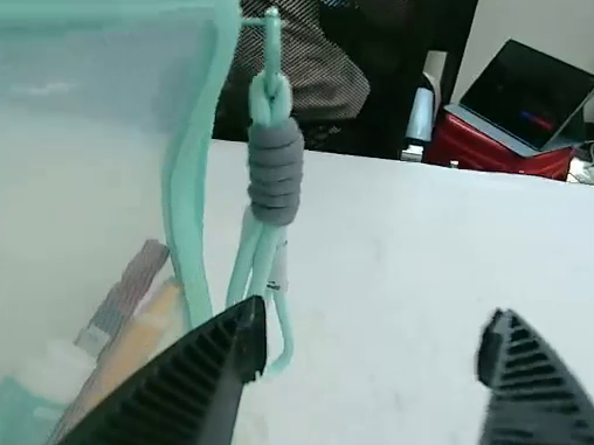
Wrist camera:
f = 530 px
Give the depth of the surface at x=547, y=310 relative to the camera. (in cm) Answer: 34.1 cm
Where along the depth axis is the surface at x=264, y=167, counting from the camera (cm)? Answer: 14.7 cm
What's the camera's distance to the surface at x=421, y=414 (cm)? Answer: 26.8 cm
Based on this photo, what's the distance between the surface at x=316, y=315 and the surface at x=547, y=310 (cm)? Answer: 15.4 cm
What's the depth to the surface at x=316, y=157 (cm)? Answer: 47.2 cm
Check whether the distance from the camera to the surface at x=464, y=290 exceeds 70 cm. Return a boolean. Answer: false
